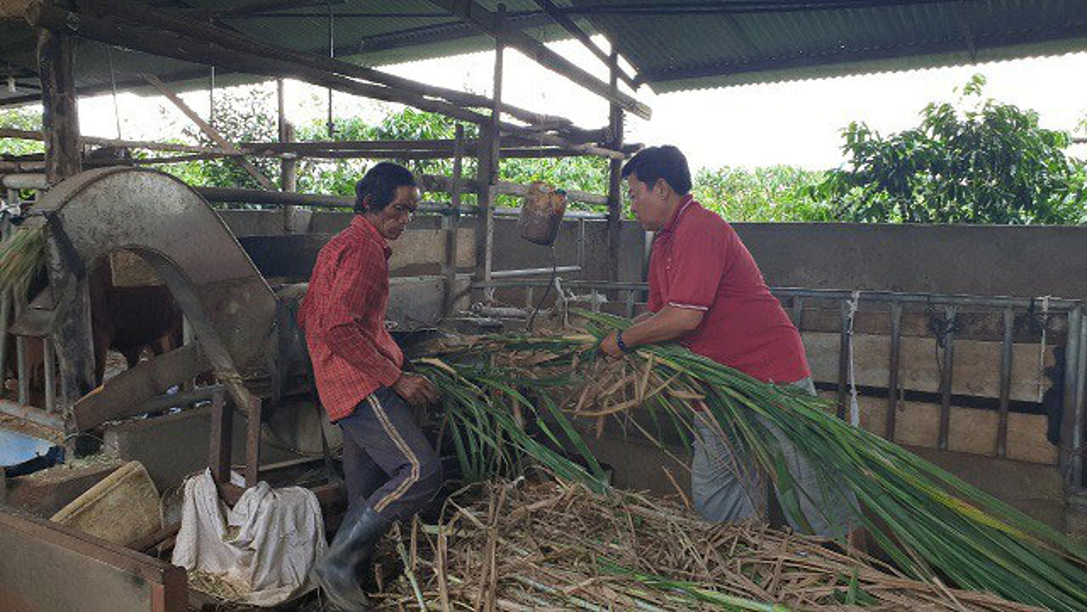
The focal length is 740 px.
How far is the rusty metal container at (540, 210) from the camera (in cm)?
421.5
